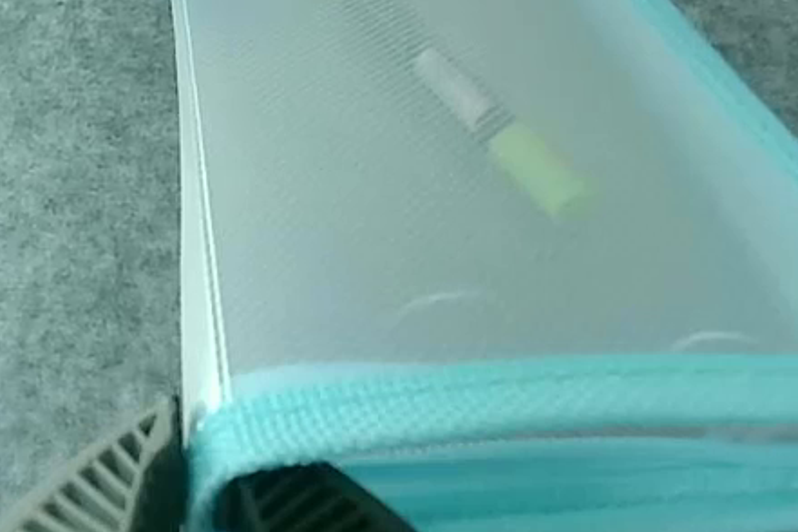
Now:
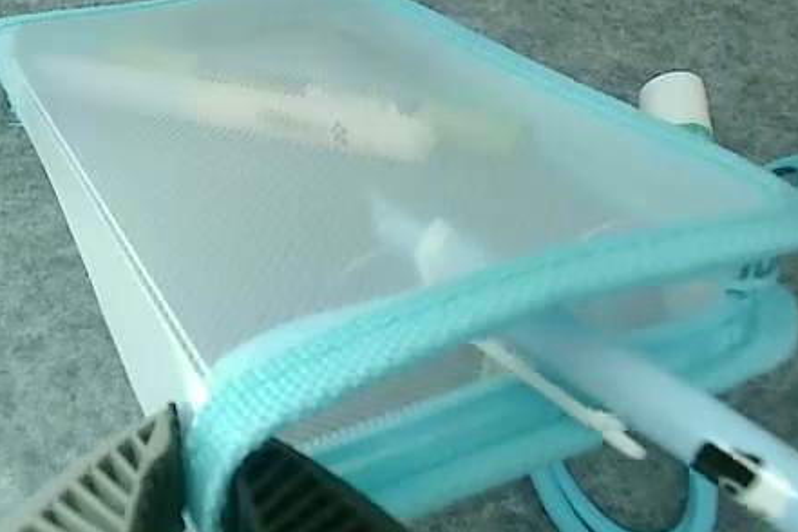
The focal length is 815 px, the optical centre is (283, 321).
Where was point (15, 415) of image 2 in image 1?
[141, 331]
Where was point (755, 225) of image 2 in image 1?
out of view
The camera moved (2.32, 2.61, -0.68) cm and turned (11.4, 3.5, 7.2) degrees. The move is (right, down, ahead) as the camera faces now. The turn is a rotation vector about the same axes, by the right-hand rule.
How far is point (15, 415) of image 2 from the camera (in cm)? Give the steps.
Match in image 1: (141, 331)
Lens distortion: small
Without the rotation = (141, 331) rotated by (-11.4, -3.5, -7.2) degrees = (98, 518)
Shift in y = 518 - 415 = 103 px
Pixels from centre = 518 - 321 = 197 px
Depth = (focal length × move down - pixels from centre × move ahead) / shift = (815 × 2.61 - 197 × (-0.68)) / 103 = (2127.15 - (-133.96)) / 103 = 2261.11 / 103 = 22.0 cm
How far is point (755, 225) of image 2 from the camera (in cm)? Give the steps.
Match in image 1: out of view, so can't triangulate
Depth by eye ≈ 14.1 cm
